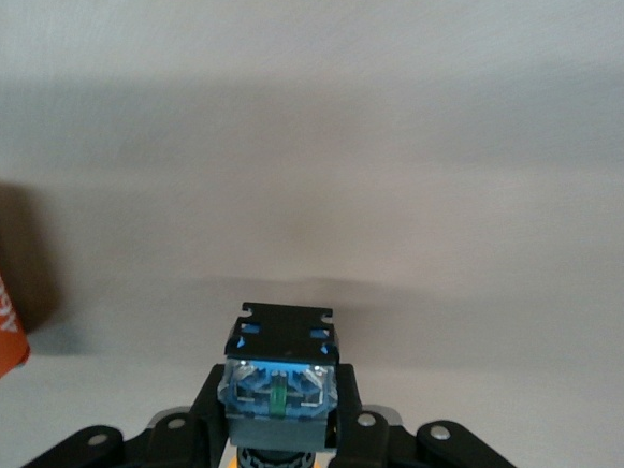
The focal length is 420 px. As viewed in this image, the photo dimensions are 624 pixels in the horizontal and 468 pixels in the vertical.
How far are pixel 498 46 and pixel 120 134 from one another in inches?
5.34

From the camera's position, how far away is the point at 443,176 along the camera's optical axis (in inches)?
6.05

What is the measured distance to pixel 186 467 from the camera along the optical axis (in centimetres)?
9.0

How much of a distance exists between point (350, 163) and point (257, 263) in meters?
0.056

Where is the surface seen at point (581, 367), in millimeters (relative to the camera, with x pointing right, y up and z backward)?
(120, -59, -184)

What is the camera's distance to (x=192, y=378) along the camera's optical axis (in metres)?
0.197

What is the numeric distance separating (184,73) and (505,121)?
0.113 m

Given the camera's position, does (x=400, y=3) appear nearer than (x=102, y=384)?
Yes

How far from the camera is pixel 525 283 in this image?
0.557 feet

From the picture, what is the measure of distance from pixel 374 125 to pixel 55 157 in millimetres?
121

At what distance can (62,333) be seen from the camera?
191 mm

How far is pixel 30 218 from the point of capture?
16.9 centimetres

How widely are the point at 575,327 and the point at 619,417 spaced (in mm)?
58

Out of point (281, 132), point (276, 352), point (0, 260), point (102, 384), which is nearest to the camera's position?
point (276, 352)

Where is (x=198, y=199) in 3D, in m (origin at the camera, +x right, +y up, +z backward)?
(-0.044, 0.014, -0.162)

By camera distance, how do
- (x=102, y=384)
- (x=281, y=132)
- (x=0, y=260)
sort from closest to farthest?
(x=281, y=132) → (x=0, y=260) → (x=102, y=384)

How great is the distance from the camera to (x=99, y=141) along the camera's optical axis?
154 mm

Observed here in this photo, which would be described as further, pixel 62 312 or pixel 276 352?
pixel 62 312

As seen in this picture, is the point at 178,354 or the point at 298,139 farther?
the point at 178,354

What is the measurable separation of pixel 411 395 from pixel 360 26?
6.26 inches

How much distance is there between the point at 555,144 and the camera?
0.147 meters

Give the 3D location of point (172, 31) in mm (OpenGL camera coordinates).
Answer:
(-47, 68, -138)

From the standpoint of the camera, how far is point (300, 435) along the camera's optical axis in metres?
0.131
